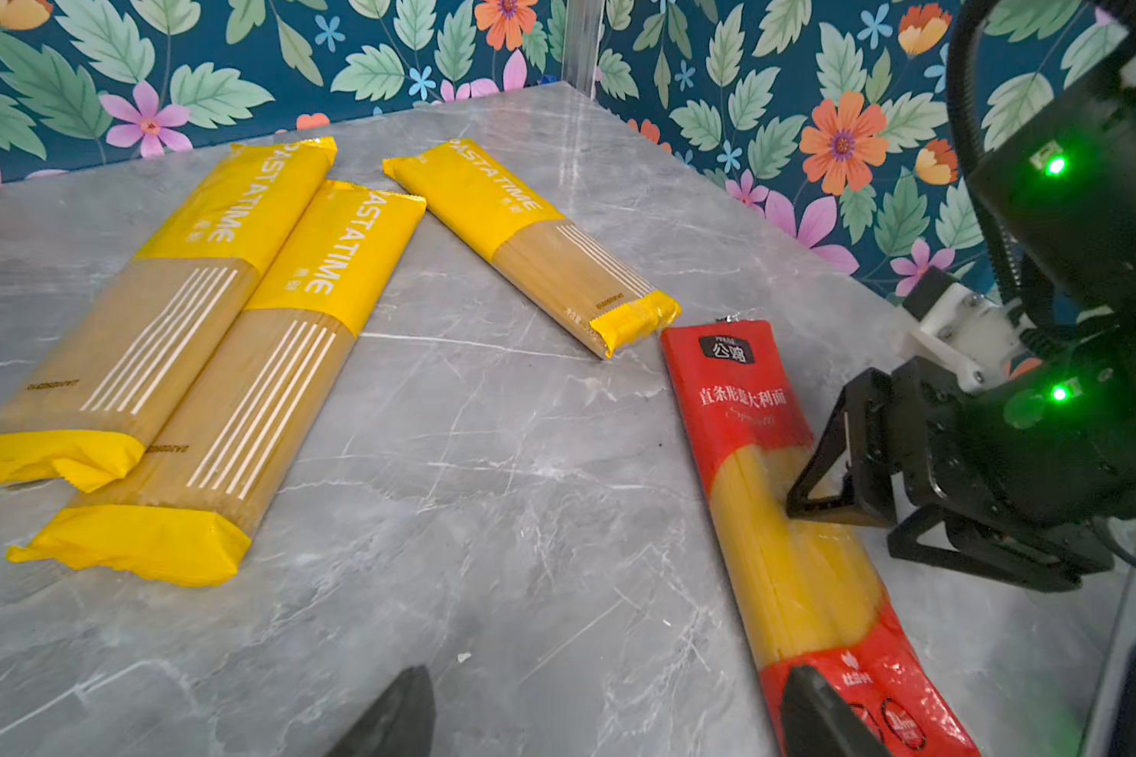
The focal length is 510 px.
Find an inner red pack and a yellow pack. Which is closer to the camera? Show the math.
Inner red pack: pixel (813, 602), depth: about 25.3 cm
Yellow pack: pixel (170, 523), depth: about 22.6 cm
Depths: 22.6 < 25.3
Closer: yellow pack
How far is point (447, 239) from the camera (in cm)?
42.1
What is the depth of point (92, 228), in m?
0.365
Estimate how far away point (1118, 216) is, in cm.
14.8
